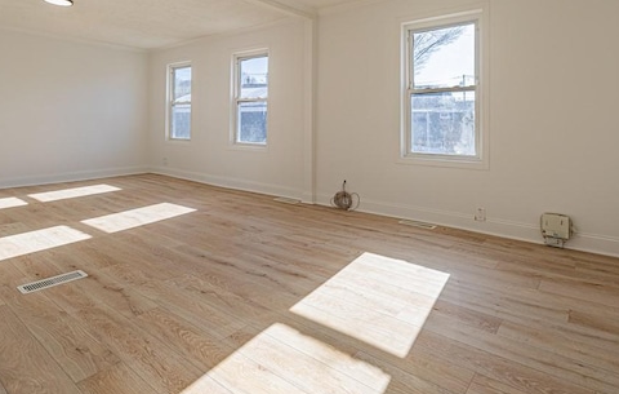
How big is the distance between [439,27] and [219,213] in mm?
3242

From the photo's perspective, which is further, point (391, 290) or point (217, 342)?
point (391, 290)

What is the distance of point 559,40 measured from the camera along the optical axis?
10.6 feet

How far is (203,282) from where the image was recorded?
8.58ft

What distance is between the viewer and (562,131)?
3286 millimetres

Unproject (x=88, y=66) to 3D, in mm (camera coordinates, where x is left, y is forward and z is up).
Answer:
(4063, 6968, 2408)

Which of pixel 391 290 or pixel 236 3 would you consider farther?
pixel 236 3

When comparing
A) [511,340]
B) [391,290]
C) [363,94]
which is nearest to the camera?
[511,340]

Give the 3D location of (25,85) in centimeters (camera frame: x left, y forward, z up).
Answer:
(467, 626, 183)

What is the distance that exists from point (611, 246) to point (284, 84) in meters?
4.22

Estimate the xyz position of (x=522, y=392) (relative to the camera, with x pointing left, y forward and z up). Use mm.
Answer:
(-845, 1543, -766)

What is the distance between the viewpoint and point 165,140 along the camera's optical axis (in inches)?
303

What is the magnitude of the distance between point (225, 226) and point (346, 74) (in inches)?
94.0

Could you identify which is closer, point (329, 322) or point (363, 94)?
point (329, 322)

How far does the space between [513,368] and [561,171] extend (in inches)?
91.6

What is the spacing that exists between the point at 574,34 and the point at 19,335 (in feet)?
14.4

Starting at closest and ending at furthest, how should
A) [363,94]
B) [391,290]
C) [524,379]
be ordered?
1. [524,379]
2. [391,290]
3. [363,94]

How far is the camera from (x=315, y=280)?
8.69ft

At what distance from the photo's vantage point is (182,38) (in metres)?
6.67

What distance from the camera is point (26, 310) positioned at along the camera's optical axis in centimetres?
220

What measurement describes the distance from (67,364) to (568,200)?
3.75 metres

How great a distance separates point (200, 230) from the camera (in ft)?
12.7

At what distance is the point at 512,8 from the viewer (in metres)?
3.44
